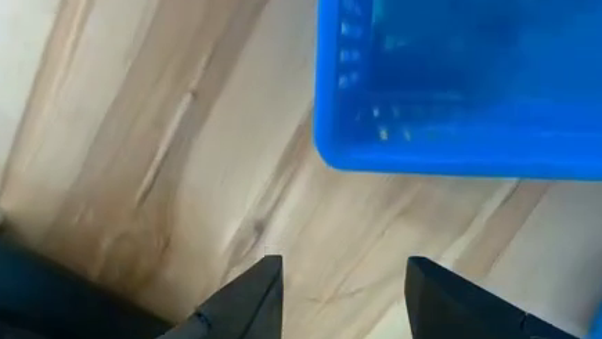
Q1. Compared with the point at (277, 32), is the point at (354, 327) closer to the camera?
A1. No

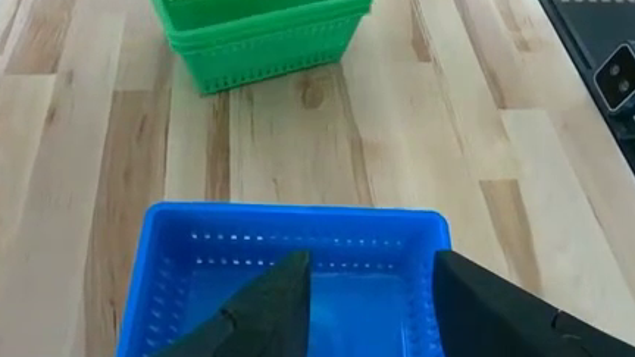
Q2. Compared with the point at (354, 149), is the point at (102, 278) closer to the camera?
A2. Yes

